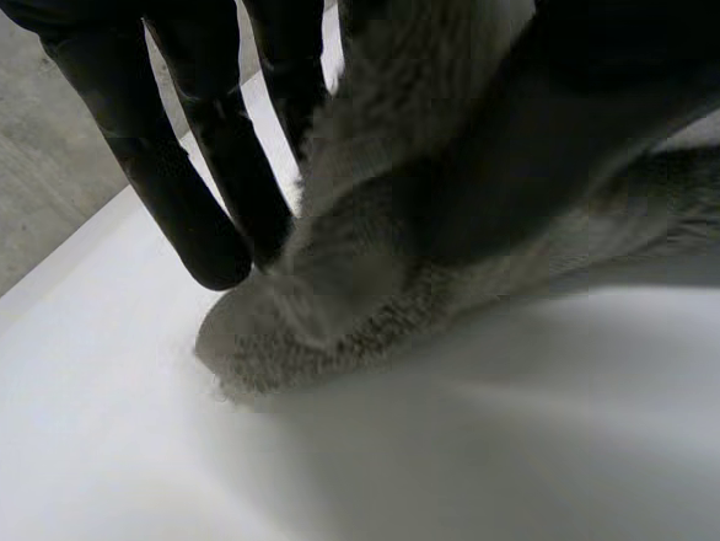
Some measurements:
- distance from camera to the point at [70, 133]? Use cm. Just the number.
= 55.2
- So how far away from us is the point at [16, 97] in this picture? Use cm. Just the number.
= 51.5
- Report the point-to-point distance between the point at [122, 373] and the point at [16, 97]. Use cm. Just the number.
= 45.6
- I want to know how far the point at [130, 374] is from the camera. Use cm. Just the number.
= 21.8
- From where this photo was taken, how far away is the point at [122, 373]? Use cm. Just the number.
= 22.3
